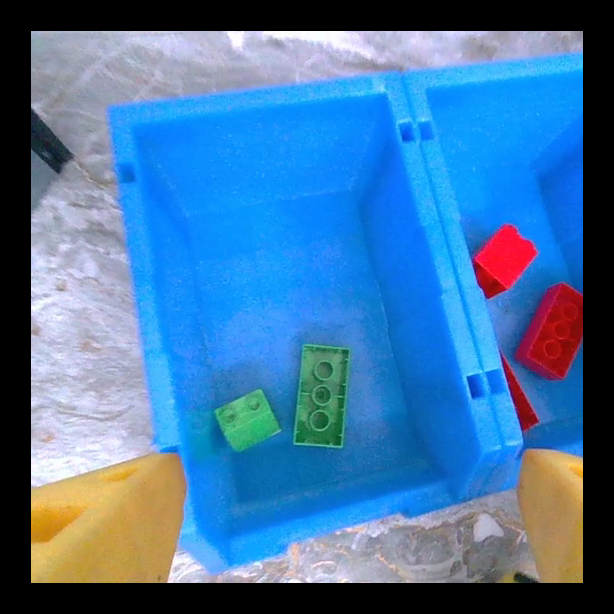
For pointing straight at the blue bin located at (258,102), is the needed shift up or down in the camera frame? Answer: up
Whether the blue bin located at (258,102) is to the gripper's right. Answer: no
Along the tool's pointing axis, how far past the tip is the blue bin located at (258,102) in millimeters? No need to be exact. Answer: 183 mm
